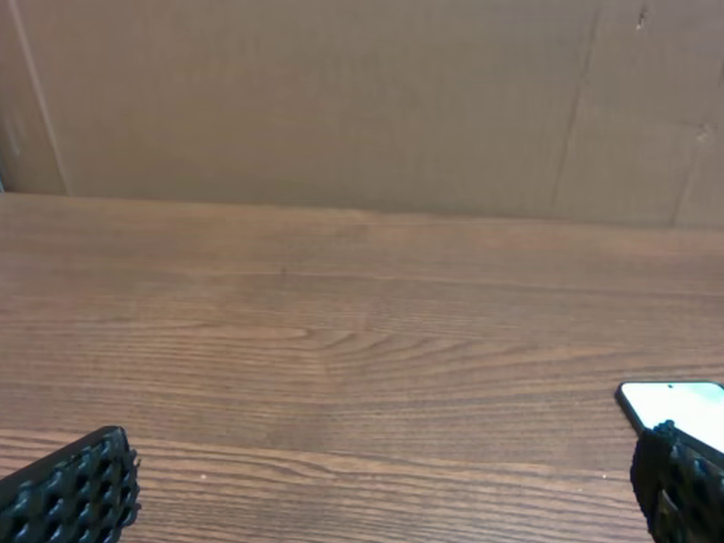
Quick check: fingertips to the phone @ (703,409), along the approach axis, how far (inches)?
7.3

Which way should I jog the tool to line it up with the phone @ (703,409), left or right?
right

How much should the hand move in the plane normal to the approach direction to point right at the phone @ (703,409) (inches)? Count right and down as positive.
(8.5, 5.9)

